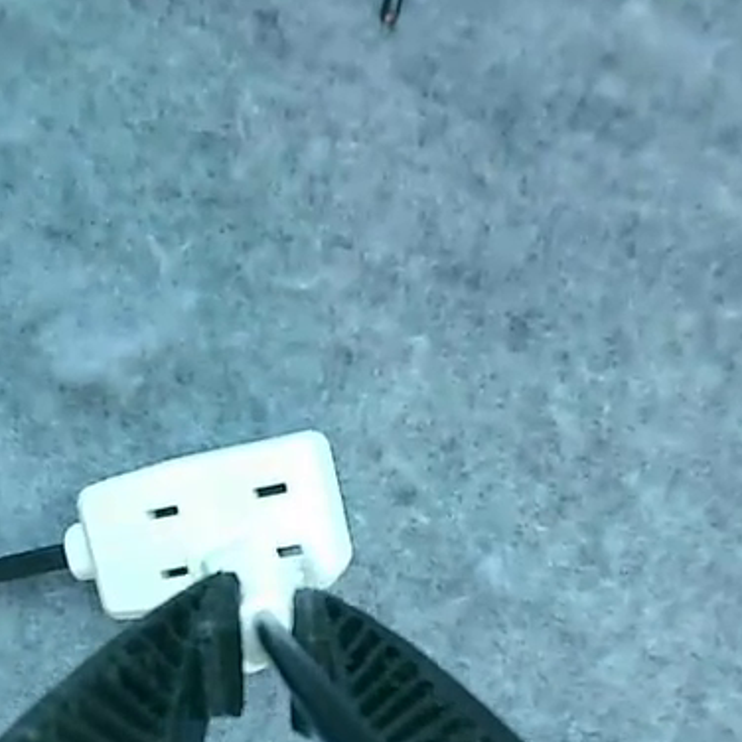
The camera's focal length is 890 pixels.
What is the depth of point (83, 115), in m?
0.182
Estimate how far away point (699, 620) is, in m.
0.177
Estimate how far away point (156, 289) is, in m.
0.184
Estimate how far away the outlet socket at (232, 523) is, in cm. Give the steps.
True size ≈ 5.8 cm
Edges: (68, 555), (344, 503)
Apparent size = √((344 − 68)² + (555 − 503)²) = 281 px
Depth = focal length × true size / apparent size = 890 × 5.8 / 281 = 18.4 cm
